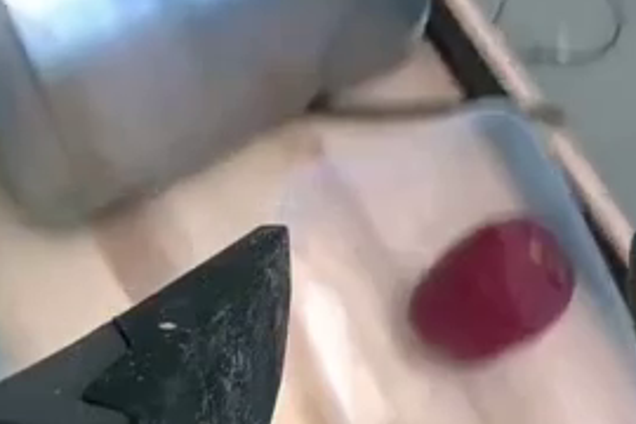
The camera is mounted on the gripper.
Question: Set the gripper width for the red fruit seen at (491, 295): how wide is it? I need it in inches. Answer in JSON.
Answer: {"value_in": 2.1}

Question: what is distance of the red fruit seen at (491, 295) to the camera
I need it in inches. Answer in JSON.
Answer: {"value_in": 14.3}

